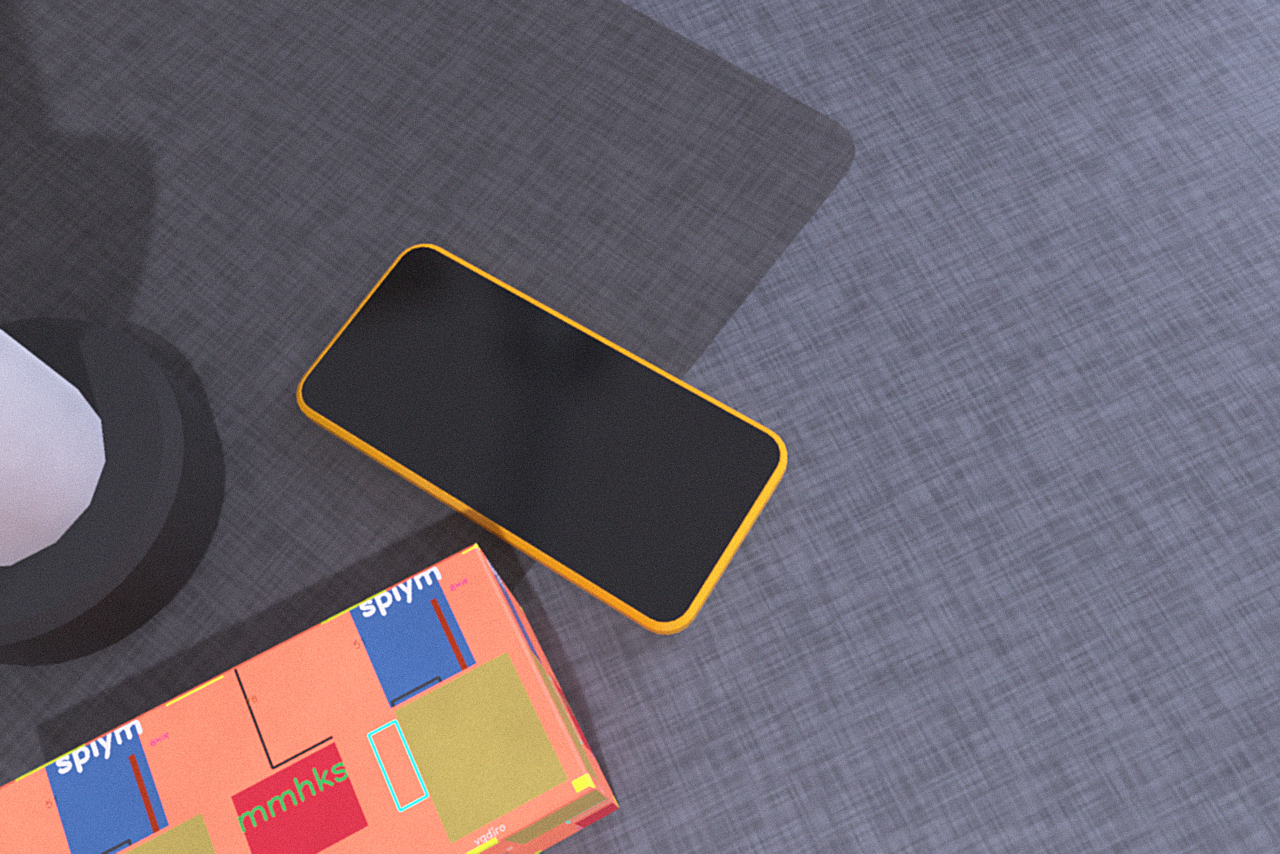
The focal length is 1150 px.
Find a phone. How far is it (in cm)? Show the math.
Pixel: (546, 435)
Edges: (355, 310), (738, 547)
Size in the image = sqrt((738 - 355)^2 + (547 - 310)^2) = 450 px
Physical size ≈ 14.1 cm
Distance = focal length * physical size / size in the image = 1150 * 14.1 / 450 = 36.0 cm
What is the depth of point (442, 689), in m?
0.254
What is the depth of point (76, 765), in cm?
25.3
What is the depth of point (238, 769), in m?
0.250
